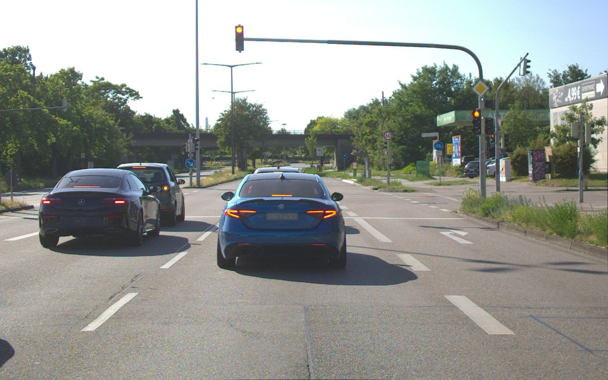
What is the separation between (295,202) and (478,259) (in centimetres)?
412

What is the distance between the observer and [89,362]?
8.40m

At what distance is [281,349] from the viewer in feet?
29.7

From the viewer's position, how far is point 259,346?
9170mm

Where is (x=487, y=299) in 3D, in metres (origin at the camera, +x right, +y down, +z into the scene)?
(2.17, 1.32, 12.70)

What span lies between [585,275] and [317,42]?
68.6ft

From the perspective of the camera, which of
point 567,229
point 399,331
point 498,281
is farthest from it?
point 567,229

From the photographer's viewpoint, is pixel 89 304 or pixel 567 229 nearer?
pixel 89 304

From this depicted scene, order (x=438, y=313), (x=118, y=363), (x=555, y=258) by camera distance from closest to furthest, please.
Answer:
(x=118, y=363) → (x=438, y=313) → (x=555, y=258)

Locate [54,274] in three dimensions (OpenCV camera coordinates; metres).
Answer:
(-3.46, 1.23, 15.17)

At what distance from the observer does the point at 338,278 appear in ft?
48.5

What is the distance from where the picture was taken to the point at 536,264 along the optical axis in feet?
57.3

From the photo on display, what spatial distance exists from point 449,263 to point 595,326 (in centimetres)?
672

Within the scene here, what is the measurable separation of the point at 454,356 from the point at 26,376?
11.2ft

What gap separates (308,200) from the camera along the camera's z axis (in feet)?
50.3

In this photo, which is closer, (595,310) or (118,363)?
(118,363)

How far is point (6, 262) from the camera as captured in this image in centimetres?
1681

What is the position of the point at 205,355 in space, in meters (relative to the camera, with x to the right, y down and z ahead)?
(-0.78, 1.36, 8.77)

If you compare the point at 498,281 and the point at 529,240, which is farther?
the point at 529,240

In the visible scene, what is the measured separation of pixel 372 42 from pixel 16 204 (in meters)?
12.9

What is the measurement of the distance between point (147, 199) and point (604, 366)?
468 inches

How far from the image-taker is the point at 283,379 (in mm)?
7797

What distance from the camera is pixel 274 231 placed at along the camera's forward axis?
600 inches
